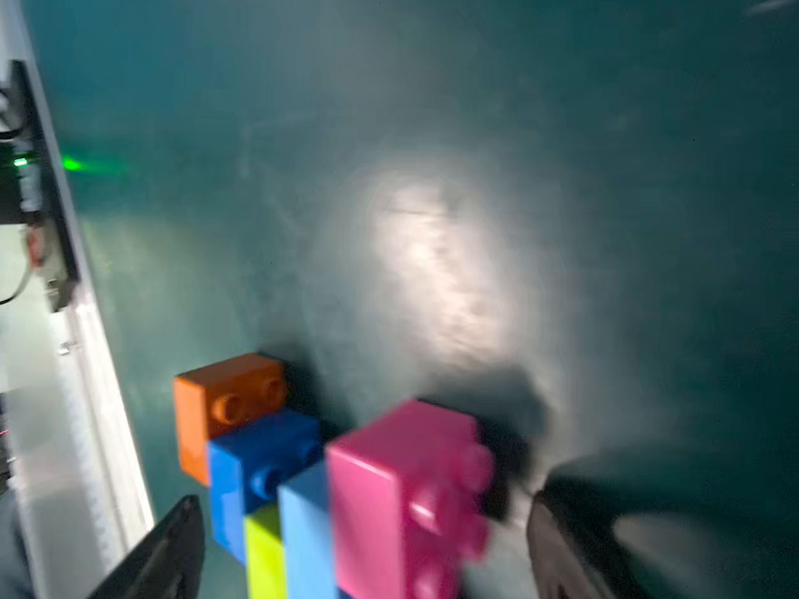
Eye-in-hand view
### In gripper-forward terms, how far away is the orange brick seen at (231, 392) from the tips? Use centimeters.
4.5

### To aim at the pink brick seen at (408, 469), must I shift up or down in what my camera sees?
up

### Is the gripper pointing at the lime green brick seen at (261, 524) tightly enough, meaning within 4 cm?
yes

### Where does the pink brick seen at (408, 469) sit, left or right, with respect to the gripper?
right

### Is the tool tip left of the orange brick seen at (231, 392)?
no

### Distance of the lime green brick seen at (261, 524) from the lens? Use centimeters.
11.6

